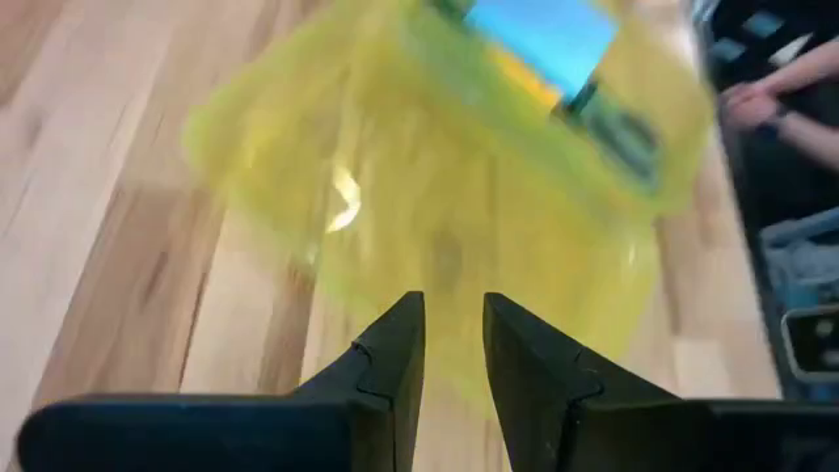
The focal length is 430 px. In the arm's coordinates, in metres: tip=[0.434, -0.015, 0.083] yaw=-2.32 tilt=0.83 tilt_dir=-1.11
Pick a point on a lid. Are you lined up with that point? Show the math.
Lid: pixel (392, 171)
Where the gripper would land if lowered straight down: (372, 361)
Error right in the picture: about 0.006 m
Error up in the picture: about 0.098 m
Picture right, in the arm's axes = (cos(yaw), sin(yaw)) = (cos(-2.32), sin(-2.32)) = (-0.681, -0.732)
Picture up, in the arm's axes = (-sin(yaw), cos(yaw)) = (0.732, -0.681)
Move = error right * picture right + error up * picture up = 0.006 * (-0.681, -0.732) + 0.098 * (0.732, -0.681) = (0.068, -0.071) m
Target = tip + move = (0.434, -0.015) + (0.068, -0.071) = (0.502, -0.086) m
Length of the move = sqrt(0.068^2 + (-0.071)^2) = 0.098 m
Lined up (within 0.02 m)? 0.098 >= 0.02, so no
